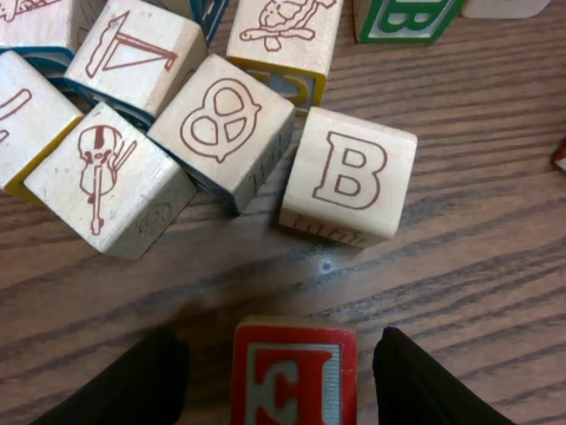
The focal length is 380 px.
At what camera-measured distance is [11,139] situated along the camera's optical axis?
9.9 centimetres

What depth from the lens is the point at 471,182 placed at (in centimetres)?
13.3

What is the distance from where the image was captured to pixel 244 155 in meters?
0.101

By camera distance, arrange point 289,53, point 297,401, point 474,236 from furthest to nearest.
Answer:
point 474,236, point 289,53, point 297,401

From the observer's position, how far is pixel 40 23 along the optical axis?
0.106 meters

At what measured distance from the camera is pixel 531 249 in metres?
0.129

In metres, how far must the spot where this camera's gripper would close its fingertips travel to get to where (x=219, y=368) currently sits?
0.032

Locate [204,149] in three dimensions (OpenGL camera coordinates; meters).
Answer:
(-0.021, 0.017, -0.101)

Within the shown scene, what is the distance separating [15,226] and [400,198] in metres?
0.123

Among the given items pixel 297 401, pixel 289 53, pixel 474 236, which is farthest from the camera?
pixel 474 236

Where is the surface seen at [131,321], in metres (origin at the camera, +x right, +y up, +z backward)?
(-0.049, -0.035, -0.120)

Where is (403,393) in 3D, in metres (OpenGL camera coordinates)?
(0.021, -0.032, -0.068)

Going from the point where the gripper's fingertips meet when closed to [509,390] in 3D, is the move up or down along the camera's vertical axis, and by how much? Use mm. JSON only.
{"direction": "down", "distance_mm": 21}

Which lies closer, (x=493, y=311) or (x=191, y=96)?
(x=191, y=96)

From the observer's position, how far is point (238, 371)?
3.48 inches

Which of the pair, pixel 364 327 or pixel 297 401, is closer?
pixel 297 401

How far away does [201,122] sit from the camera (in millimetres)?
102

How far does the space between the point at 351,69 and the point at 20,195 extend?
11.5 cm

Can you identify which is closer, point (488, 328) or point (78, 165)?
point (78, 165)

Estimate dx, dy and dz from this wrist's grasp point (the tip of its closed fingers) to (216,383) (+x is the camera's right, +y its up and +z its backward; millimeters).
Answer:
(-16, -19, -23)

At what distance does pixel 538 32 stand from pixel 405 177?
97 mm

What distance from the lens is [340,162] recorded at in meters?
0.101

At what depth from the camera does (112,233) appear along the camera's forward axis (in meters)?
0.096

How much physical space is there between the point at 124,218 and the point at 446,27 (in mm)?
132

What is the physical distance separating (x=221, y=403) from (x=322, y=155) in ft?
0.265

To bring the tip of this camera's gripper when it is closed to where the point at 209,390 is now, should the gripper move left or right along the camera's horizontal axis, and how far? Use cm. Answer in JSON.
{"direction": "left", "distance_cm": 1.8}

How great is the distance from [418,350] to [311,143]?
55 mm
